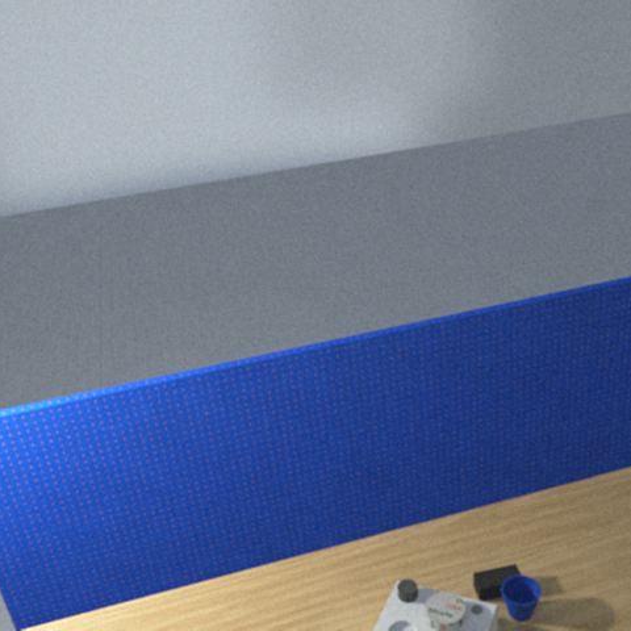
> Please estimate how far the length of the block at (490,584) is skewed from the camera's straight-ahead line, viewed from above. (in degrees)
86 deg
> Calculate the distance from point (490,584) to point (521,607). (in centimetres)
7 cm
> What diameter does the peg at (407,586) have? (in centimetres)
3 cm
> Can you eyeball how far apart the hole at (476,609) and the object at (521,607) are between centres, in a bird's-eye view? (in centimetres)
8 cm
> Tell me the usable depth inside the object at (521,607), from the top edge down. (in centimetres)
4 cm
